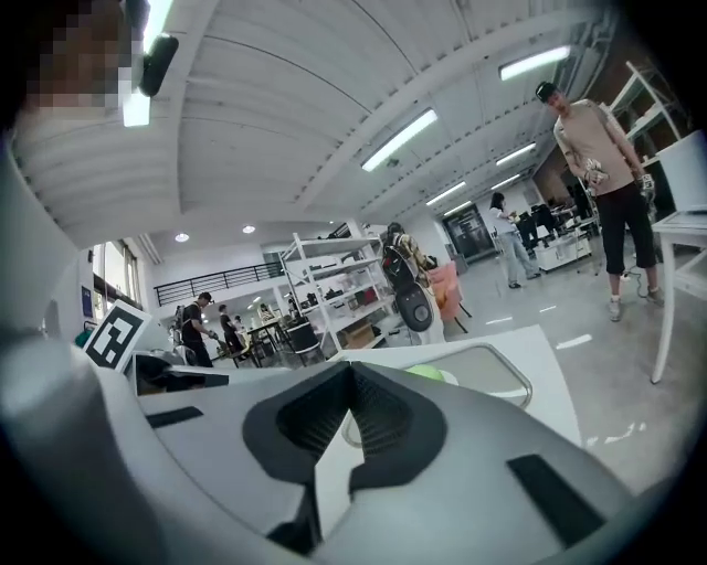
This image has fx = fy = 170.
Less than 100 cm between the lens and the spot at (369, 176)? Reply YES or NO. NO
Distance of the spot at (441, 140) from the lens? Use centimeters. 231.2 cm
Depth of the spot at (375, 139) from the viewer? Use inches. 78.8 in
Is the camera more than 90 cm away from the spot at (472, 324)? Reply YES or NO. YES
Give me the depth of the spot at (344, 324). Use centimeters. 218.8 cm
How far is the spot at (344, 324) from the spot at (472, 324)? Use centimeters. 168.3 cm
